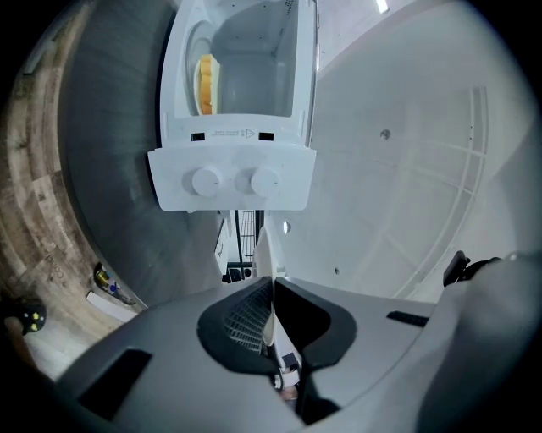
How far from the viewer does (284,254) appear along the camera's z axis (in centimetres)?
530.6

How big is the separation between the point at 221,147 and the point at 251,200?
3.34 inches

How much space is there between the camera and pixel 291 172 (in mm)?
175

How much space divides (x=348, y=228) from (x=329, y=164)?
2.116 meters

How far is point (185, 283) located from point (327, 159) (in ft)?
15.070

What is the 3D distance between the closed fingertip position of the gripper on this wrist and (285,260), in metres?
5.299

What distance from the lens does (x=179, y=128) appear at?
0.147 metres

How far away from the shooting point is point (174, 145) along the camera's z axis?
157mm

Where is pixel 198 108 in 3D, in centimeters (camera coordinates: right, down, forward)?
(-13.4, -20.3, 17.8)

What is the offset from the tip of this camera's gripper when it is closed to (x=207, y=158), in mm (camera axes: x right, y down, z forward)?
(-91, -131, 42)

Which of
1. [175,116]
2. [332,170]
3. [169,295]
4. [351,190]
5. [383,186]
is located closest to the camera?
[175,116]

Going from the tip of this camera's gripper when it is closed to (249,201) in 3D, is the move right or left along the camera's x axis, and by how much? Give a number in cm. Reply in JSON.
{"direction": "left", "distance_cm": 3.9}

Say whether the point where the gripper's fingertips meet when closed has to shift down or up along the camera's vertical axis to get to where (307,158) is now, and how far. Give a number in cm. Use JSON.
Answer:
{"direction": "up", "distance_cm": 13.7}

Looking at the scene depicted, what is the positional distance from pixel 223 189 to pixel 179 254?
0.210 metres

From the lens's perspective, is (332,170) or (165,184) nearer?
(165,184)

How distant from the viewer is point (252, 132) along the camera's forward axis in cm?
16.8

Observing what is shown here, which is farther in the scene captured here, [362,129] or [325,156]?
[325,156]

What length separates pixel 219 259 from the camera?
57.0cm

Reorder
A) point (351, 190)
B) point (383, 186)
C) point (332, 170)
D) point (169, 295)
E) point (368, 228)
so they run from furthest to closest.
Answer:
1. point (332, 170)
2. point (351, 190)
3. point (368, 228)
4. point (383, 186)
5. point (169, 295)

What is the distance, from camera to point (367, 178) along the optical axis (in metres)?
2.475

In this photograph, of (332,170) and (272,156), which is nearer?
(272,156)

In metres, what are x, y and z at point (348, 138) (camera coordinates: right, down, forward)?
(2.067, -2.101, 2.779)

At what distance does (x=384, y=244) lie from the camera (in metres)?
2.160

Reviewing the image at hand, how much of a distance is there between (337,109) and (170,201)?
4229 mm

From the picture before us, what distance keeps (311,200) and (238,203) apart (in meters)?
5.189

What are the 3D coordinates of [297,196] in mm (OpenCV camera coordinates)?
(42, -32, 194)

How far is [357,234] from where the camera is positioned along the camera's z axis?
114.43 inches
